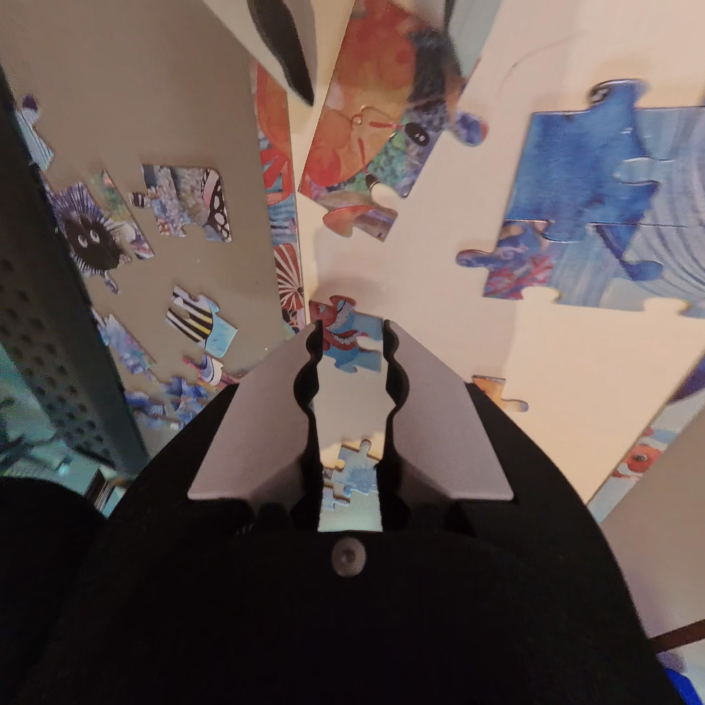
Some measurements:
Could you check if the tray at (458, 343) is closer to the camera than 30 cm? yes
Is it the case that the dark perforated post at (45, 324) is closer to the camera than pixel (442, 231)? no
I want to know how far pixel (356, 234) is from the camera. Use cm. It's 14.3 cm away.
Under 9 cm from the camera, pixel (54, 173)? no
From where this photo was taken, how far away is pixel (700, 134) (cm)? 9.6 cm, roughly.
